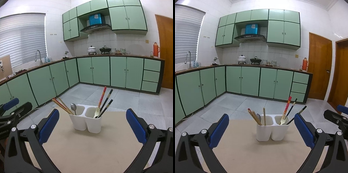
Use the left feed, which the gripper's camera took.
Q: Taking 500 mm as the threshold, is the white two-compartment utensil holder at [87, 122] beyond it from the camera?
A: nope
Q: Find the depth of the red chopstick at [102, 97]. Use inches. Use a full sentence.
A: From where the picture was taken, the red chopstick at [102, 97] is about 13.7 in away.
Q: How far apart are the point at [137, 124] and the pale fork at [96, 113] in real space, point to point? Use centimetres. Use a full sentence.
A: Between the point at [137, 124] and the pale fork at [96, 113], the distance is 28.8 cm.
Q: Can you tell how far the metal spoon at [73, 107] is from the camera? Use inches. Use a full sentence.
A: Measured from the camera, the metal spoon at [73, 107] is 15.1 in away.
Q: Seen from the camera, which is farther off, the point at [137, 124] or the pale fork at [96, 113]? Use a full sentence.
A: Comparing how far the point at [137, 124] and the pale fork at [96, 113] are from the camera, the farther is the pale fork at [96, 113].
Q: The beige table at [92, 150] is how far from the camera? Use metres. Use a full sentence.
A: The beige table at [92, 150] is at a depth of 0.268 m.
